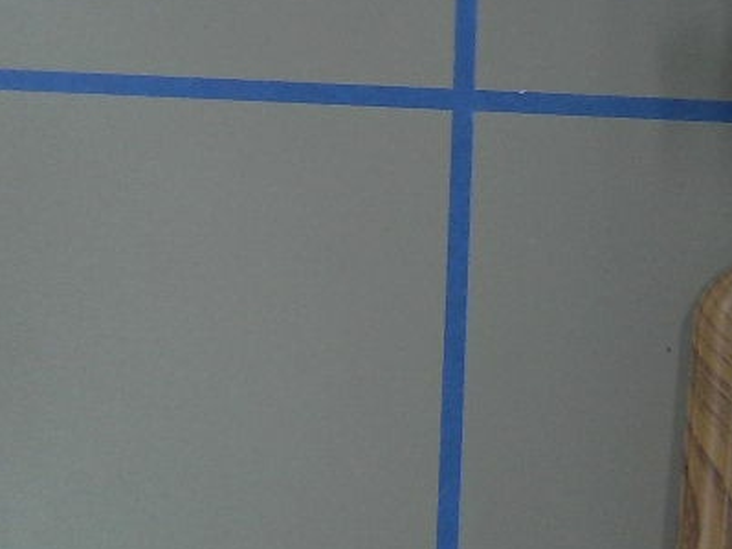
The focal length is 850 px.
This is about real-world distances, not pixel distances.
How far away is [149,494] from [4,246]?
0.134 metres

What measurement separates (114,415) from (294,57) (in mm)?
186

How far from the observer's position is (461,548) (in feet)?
1.301

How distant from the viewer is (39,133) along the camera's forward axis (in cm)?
39.1

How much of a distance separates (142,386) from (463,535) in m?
0.161

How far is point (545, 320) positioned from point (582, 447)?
5.9 cm

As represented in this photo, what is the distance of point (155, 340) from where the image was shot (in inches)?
15.51

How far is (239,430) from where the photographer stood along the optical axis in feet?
1.296

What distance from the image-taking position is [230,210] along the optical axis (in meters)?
0.392

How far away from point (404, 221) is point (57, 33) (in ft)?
0.611

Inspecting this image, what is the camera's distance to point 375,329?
39.4 centimetres

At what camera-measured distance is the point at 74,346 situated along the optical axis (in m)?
0.394

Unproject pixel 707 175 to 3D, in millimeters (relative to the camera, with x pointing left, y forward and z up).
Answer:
(-154, 391, 45)

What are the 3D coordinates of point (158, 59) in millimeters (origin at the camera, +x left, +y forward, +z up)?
(97, 390, 101)

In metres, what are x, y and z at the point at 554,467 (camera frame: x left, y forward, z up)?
(-0.084, 0.395, -0.086)

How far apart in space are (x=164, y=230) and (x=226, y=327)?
0.054 meters

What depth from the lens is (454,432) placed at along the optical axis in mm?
395

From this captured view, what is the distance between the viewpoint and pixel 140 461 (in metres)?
0.396
